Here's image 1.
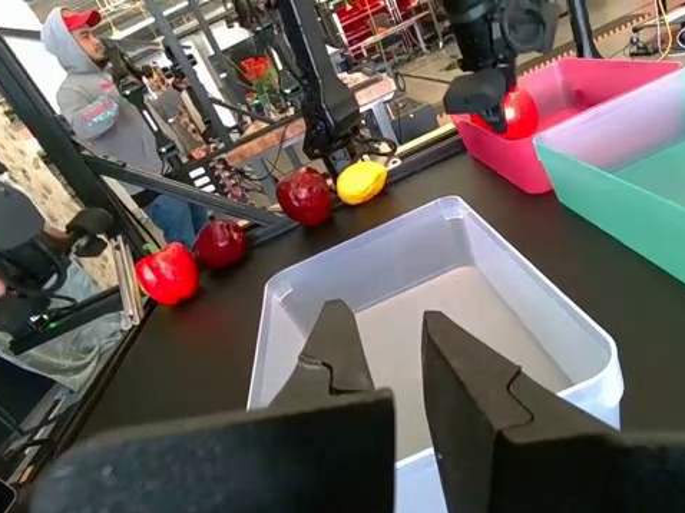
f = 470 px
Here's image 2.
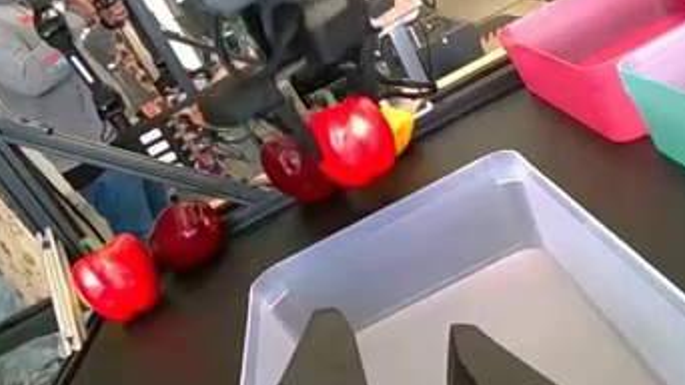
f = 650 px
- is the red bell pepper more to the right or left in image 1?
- left
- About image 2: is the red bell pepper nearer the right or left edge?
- left
